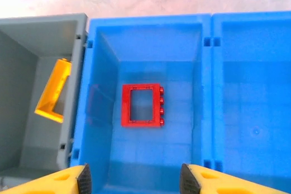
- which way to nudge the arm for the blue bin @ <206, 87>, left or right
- Right
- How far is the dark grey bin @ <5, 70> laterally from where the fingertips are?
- Left 0.199m
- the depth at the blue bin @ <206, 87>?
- 0.238m
